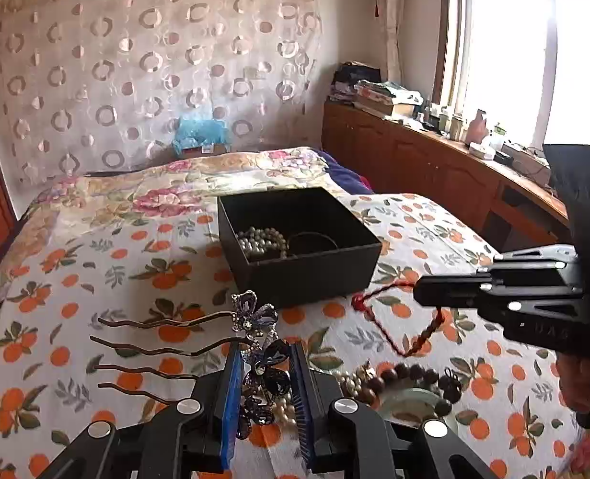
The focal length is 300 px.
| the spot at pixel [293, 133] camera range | 220.2 cm. |
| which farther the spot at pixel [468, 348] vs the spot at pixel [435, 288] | The spot at pixel [468, 348]. |
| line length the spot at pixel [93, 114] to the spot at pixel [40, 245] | 128.7 cm. |
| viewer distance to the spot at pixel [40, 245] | 65.3 cm. |
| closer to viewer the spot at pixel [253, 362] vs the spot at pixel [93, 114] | The spot at pixel [253, 362]. |
